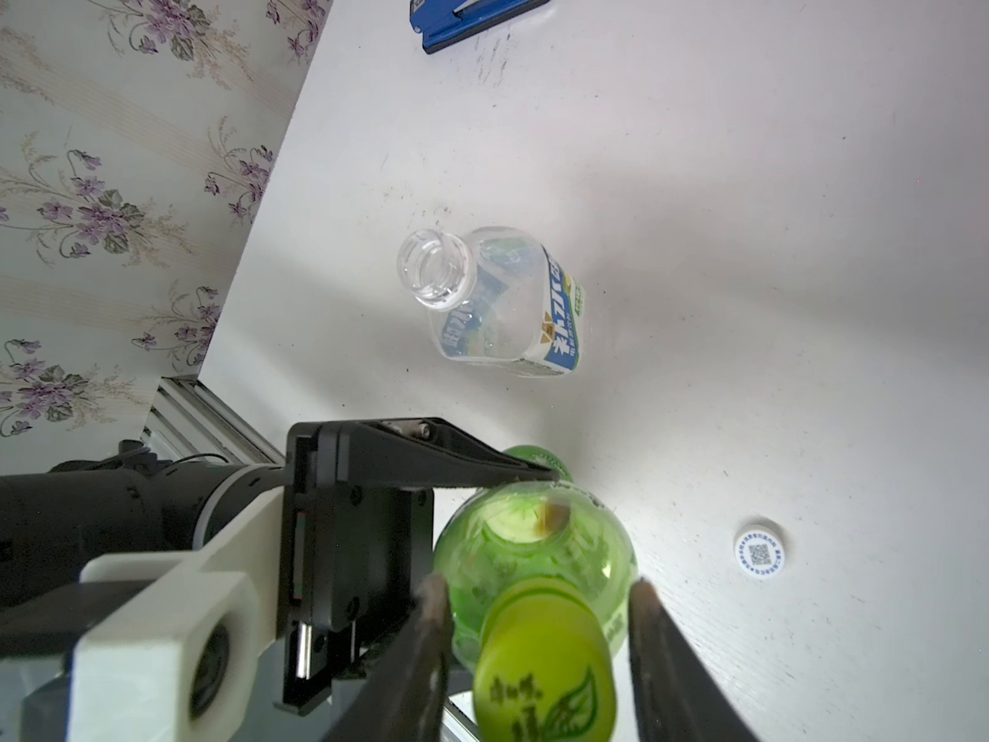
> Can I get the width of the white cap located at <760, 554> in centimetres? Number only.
3.0
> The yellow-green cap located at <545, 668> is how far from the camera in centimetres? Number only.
7.2
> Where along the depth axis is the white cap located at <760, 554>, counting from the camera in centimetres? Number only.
27.8
